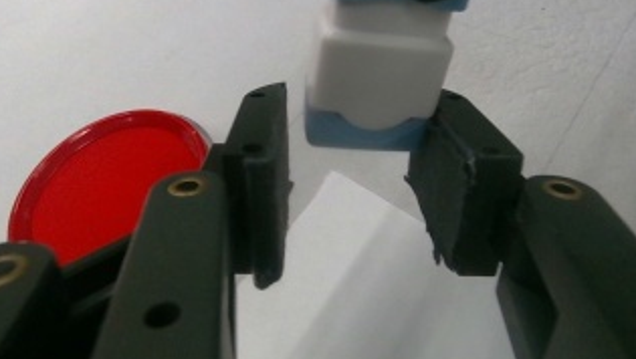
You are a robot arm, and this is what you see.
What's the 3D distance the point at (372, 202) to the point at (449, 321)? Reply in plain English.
The 3D distance between the point at (372, 202) and the point at (449, 321) comes to 1.8 in.
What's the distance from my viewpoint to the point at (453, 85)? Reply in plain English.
Relative to the camera, the point at (453, 85) sits at a depth of 7.0 in.
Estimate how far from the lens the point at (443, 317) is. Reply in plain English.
The distance from the camera to the point at (443, 317) comes out to 5.1 in.
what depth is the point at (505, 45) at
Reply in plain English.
From the viewpoint of this photo, the point at (505, 45) is 7.4 in away.
